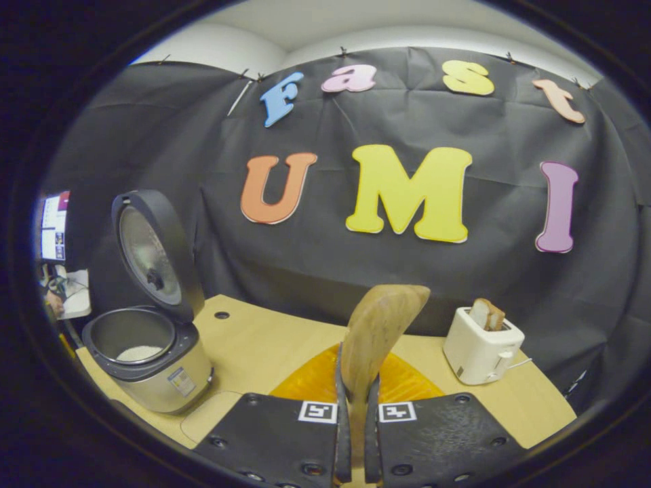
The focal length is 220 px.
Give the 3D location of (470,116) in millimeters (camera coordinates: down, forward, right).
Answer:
(-489, 497, 441)

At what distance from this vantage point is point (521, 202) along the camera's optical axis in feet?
1.449

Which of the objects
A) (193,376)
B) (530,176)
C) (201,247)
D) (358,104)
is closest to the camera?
(193,376)

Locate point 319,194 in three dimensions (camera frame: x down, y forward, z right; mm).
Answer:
(-191, 736, -24)

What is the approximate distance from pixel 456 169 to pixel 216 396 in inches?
34.32

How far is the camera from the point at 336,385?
82mm

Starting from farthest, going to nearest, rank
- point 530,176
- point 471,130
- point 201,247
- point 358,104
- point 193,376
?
point 201,247 → point 358,104 → point 471,130 → point 530,176 → point 193,376

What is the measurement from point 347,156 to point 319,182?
0.457 ft

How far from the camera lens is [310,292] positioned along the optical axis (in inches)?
29.27

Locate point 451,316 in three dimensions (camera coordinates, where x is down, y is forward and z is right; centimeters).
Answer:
(24.3, 56.0, 37.5)

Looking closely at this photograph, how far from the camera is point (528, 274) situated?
0.443 m

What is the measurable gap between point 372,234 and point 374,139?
35.4 cm

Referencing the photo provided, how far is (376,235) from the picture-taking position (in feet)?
2.111

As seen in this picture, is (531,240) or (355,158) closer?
(531,240)

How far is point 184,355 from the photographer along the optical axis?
0.250m

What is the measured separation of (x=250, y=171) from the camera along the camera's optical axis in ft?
2.841

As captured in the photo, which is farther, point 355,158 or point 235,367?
point 355,158

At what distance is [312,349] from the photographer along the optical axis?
54.1 cm

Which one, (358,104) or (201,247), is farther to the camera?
(201,247)

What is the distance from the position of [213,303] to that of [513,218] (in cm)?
111.7

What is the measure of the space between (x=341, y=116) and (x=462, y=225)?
599mm

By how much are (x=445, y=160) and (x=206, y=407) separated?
2.955 feet

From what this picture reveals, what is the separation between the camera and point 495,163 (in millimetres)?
477
